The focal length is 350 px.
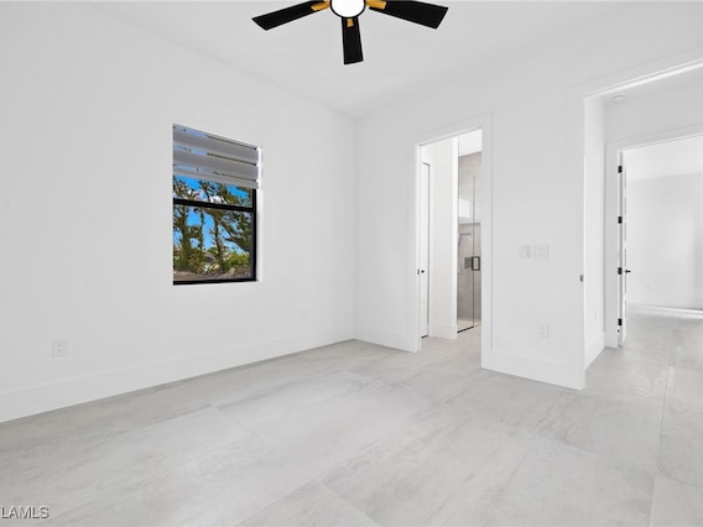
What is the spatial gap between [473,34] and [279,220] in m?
2.44

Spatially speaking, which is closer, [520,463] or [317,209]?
[520,463]

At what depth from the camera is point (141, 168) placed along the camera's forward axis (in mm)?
2824

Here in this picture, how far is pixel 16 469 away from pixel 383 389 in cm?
215

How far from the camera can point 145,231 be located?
2.84 metres

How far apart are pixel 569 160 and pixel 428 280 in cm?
236

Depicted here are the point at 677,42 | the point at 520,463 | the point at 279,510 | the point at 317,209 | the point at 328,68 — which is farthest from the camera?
the point at 317,209

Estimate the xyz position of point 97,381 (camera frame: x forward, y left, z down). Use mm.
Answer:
(2613, 1870, 871)

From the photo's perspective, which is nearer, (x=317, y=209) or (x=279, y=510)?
(x=279, y=510)

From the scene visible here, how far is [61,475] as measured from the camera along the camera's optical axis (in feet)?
5.58

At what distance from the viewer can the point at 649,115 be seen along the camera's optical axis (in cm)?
367

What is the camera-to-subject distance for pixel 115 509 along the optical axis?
4.78ft

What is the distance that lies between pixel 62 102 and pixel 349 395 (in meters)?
2.92

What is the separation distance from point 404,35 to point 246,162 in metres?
1.84

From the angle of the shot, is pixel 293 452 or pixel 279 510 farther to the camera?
pixel 293 452

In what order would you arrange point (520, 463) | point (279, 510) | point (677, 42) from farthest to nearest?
point (677, 42)
point (520, 463)
point (279, 510)

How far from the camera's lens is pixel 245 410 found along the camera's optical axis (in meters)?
2.41

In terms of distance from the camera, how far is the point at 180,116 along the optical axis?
3.03 meters

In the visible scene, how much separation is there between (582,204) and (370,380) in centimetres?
221

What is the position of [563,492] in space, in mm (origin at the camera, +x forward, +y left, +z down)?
(1507, -931, 1005)

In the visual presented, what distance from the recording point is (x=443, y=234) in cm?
465

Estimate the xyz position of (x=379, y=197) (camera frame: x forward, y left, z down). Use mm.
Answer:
(4259, -346, -809)

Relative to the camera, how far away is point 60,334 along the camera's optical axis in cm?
248
